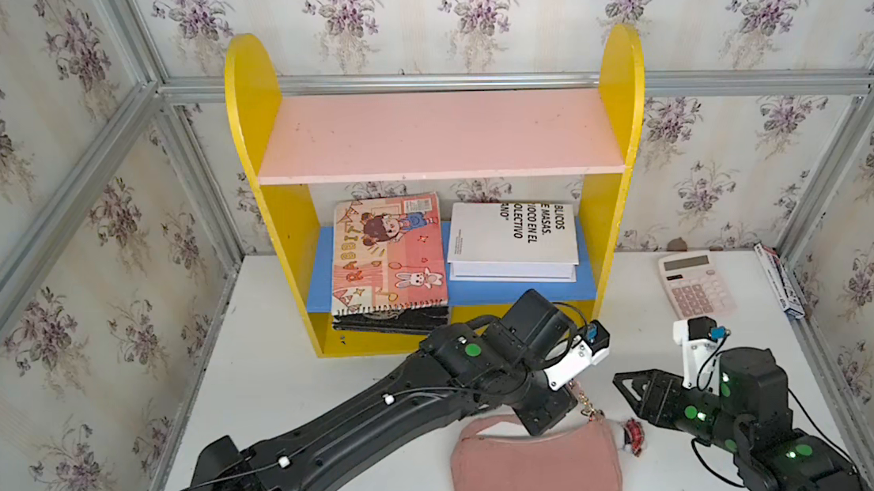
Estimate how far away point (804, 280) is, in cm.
123.0
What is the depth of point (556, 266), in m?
0.994
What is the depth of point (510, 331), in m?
0.594
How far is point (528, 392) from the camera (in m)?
0.641
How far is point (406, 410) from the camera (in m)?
0.497
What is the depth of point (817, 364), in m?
1.077
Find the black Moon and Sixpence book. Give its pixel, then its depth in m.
(369, 320), 1.082 m
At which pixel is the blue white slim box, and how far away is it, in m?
(779, 273), 1.200 m
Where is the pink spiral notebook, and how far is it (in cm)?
(389, 255), 102.1 cm
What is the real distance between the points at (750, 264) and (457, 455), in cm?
75.0
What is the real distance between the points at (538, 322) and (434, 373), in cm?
12.4
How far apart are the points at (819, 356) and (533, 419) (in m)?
0.716
